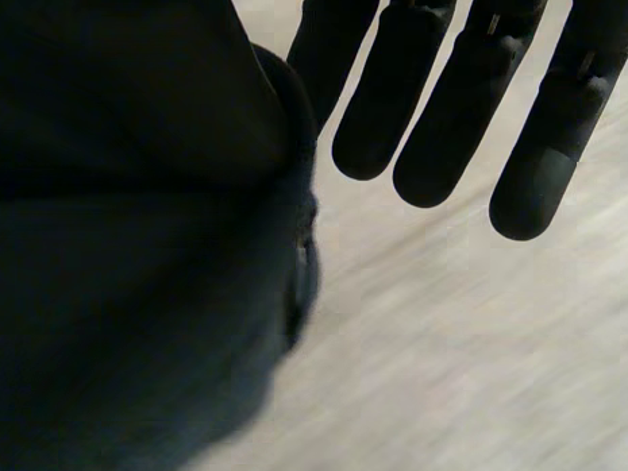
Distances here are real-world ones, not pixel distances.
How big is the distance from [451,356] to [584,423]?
0.470 feet

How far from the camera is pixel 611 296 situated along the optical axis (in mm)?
577

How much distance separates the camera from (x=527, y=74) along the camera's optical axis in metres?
0.73

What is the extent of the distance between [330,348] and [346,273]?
86 millimetres

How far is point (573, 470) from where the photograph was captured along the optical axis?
48.6 centimetres

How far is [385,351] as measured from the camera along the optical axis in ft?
1.76

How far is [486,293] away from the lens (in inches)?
22.53

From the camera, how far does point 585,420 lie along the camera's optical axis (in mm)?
510

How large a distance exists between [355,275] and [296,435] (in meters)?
0.17

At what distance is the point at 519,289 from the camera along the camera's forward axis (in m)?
0.58

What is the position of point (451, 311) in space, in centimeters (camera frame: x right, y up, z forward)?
(14.7, -8.1, 56.1)

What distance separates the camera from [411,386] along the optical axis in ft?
1.71

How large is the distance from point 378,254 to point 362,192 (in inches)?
3.26

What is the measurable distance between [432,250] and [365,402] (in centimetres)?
18.7

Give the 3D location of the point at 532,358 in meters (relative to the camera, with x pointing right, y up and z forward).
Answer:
(0.227, -0.128, 0.539)

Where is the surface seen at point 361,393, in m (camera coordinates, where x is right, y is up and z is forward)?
(0.046, -0.153, 0.517)

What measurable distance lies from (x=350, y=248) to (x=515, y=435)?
9.90 inches

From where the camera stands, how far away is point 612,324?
561 millimetres
